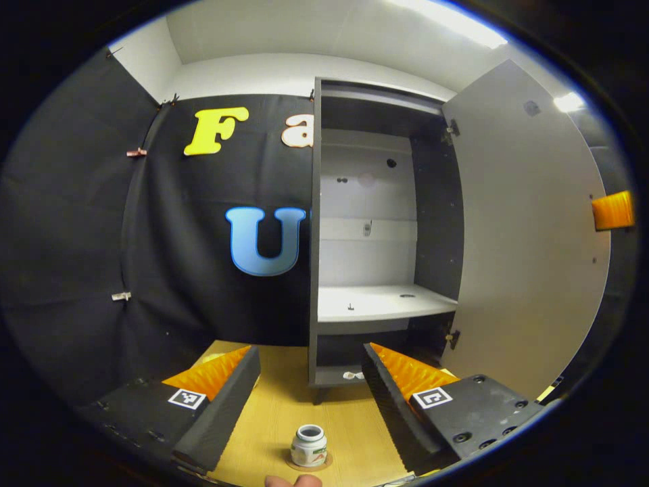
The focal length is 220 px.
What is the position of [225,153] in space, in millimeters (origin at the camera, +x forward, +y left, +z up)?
(837, 445, 470)

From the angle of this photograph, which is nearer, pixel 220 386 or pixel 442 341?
pixel 220 386

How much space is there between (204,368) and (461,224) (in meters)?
0.580

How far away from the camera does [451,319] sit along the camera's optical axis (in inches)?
17.93

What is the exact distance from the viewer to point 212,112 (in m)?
0.829

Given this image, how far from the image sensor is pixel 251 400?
1.422 ft

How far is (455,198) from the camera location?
0.490 m

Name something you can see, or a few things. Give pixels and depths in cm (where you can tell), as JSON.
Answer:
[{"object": "small white bottle", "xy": [309, 444]}, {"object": "wooden table", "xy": [284, 405], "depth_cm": 43.3}, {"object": "grey cabinet", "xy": [381, 224], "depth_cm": 71.3}]

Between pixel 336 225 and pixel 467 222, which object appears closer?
pixel 467 222

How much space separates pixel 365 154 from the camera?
0.701 m

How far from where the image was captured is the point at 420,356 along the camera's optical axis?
522 millimetres

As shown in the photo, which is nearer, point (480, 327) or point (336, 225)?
point (480, 327)

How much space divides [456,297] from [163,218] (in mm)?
1137

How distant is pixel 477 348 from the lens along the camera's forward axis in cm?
32.7

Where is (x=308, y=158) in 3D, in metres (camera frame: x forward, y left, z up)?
(0.916, 0.067, 0.440)

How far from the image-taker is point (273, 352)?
2.482 feet

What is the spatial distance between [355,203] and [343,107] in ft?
1.168

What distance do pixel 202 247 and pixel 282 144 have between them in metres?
0.638
